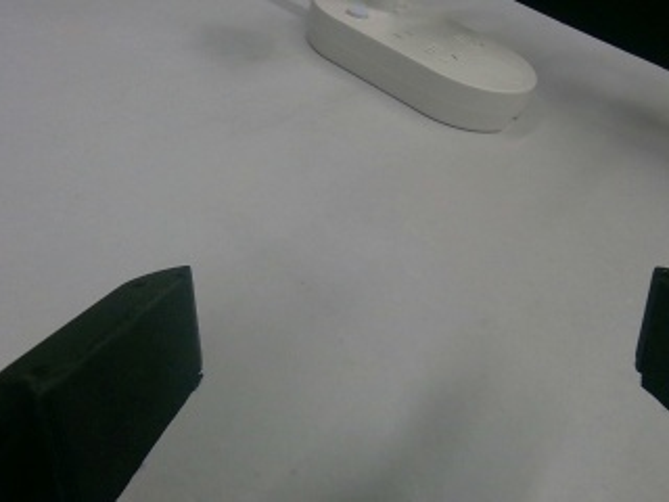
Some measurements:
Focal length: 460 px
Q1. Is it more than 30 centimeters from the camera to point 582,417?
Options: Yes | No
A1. No

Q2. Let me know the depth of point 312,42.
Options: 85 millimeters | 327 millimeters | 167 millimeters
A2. 327 millimeters

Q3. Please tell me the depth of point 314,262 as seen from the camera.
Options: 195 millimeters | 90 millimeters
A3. 195 millimeters

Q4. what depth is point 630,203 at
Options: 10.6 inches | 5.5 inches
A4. 10.6 inches

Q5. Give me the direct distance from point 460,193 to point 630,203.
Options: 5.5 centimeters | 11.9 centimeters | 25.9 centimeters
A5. 11.9 centimeters

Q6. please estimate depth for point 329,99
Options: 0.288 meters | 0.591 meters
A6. 0.288 meters

